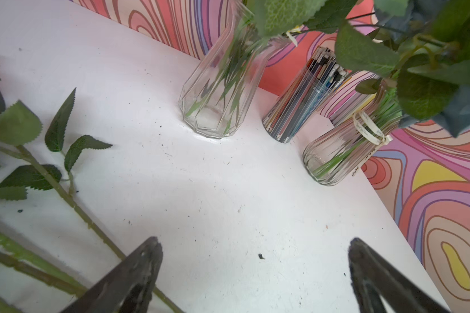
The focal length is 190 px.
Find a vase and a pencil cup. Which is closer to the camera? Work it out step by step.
Vase: at (219, 89), depth ≈ 27.6 cm
Pencil cup: at (309, 89), depth ≈ 36.3 cm
Depths: 27.6 < 36.3
Answer: vase
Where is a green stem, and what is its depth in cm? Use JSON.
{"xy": [73, 289], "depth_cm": 14.0}
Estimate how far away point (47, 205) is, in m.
0.16
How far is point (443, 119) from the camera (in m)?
0.13
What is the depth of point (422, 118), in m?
0.12
